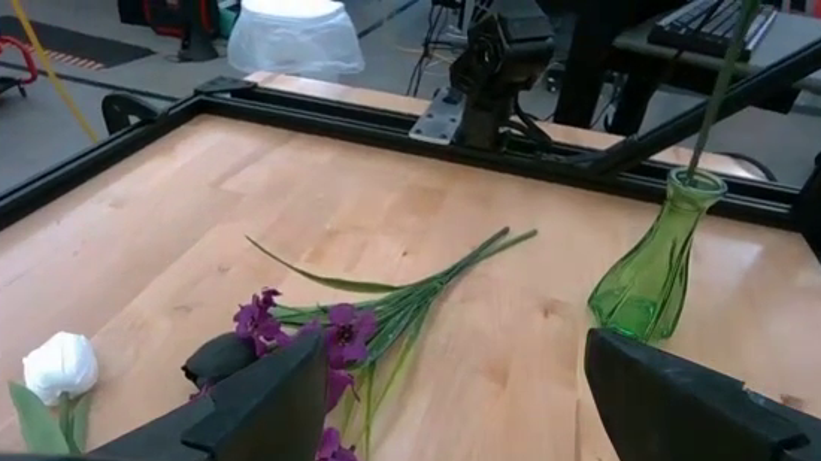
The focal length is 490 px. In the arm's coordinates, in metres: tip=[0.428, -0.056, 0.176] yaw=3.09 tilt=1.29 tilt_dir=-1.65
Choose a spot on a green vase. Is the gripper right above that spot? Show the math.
Green vase: at (657, 272)
Going straight down, the gripper lands: below the image
Gap right in the image ≈ 0.167 m
Gap up in the image ≈ 0.188 m
Image right, in the arm's axes = (cos(yaw), sin(yaw)) = (cos(3.09), sin(3.09)) = (-0.999, 0.052)
Image up, in the arm's axes = (-sin(yaw), cos(yaw)) = (-0.052, -0.999)
Move = gap right · image right + gap up · image up = 0.167 · (-0.999, 0.052) + 0.188 · (-0.052, -0.999) = (-0.177, -0.179) m
Target = tip + move = (0.428, -0.056) + (-0.177, -0.179) = (0.251, -0.235) m
Length of the move = √((-0.177)² + (-0.179)²) = 0.252 m
Lined up (within 0.02 m)? 0.252 ≥ 0.02, so no
